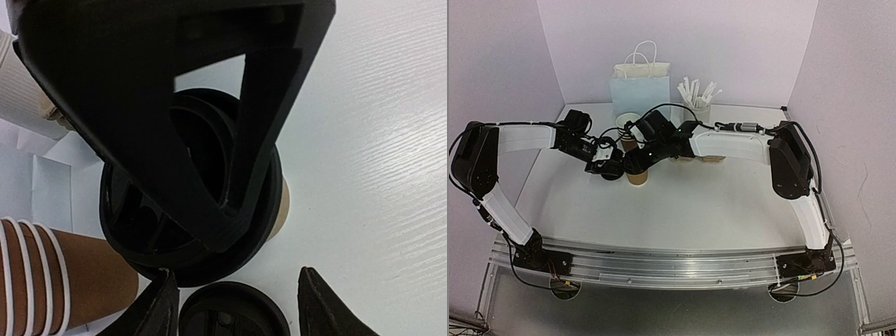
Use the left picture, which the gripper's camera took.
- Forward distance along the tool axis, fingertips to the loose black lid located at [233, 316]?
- about 0.03 meters
